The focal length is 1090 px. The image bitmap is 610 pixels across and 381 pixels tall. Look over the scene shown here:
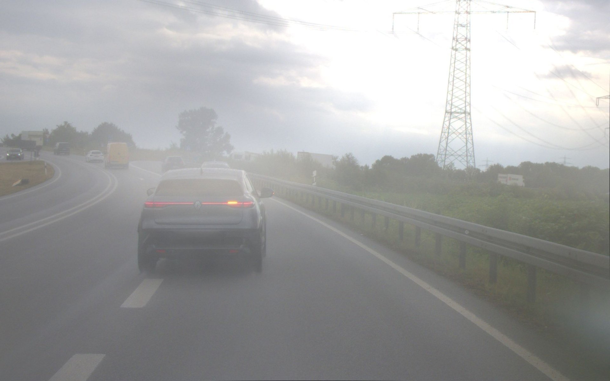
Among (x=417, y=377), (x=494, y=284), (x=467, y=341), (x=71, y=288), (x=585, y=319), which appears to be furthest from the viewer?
(x=494, y=284)

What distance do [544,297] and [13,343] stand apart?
21.5 ft

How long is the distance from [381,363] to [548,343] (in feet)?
5.99

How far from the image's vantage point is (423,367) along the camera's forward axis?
8.42 metres

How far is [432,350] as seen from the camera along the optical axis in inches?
369

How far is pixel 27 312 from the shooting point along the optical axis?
11.5 m

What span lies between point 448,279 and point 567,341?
17.5 ft

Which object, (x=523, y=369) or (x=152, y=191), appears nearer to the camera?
(x=523, y=369)

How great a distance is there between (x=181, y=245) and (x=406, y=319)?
3978 millimetres

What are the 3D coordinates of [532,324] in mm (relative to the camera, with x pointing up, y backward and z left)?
(-1383, -10953, -2314)

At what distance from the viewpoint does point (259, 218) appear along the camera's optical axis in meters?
14.3

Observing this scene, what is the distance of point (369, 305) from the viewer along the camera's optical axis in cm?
1246

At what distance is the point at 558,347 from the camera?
943 cm

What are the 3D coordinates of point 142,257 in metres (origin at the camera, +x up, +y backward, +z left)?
(-0.90, -14.01, 2.06)

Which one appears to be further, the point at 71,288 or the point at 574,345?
the point at 71,288

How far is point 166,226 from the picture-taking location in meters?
14.1

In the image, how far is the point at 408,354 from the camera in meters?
9.19

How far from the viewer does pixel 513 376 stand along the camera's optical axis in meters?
8.00

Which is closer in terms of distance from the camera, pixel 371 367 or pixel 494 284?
pixel 371 367

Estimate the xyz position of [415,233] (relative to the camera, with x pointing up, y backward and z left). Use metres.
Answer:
(-1.05, -24.41, -2.52)

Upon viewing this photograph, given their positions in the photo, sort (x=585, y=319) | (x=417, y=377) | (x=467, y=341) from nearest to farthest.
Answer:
(x=417, y=377)
(x=467, y=341)
(x=585, y=319)

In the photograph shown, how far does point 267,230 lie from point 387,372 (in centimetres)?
606

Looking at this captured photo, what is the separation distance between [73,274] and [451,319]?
671 centimetres
